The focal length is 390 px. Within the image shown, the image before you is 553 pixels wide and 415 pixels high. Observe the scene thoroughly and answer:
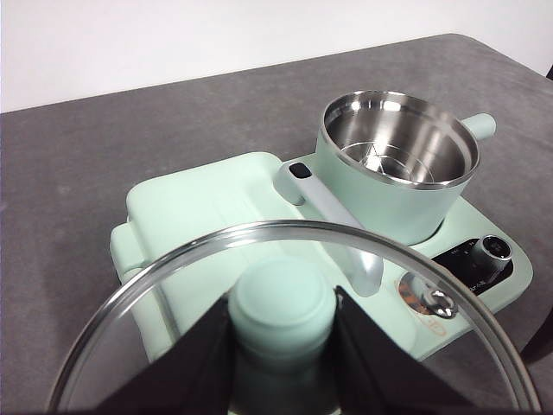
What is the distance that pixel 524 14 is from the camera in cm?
108.7

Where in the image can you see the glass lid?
(284,307)

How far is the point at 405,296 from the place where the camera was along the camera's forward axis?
0.322 meters

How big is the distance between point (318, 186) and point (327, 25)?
21.29 inches

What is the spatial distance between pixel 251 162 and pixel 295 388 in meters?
0.333

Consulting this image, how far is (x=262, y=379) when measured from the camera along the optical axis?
0.108 meters

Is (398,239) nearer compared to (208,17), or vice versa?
(398,239)

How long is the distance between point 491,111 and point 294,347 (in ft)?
2.518

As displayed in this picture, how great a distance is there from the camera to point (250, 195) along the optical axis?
38.6 centimetres

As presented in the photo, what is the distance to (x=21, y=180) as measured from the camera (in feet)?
1.586

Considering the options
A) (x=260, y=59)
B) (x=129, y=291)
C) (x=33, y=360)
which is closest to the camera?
(x=129, y=291)

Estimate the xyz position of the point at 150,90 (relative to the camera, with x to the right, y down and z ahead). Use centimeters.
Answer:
(-22.0, -19.6, 65.6)

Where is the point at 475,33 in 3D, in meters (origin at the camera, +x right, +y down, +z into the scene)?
(0.501, -0.456, 1.028)

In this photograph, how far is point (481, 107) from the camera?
738 mm

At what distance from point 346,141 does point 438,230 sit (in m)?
0.141

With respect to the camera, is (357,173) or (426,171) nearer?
(357,173)

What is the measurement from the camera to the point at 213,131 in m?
0.592

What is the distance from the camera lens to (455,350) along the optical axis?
382 mm
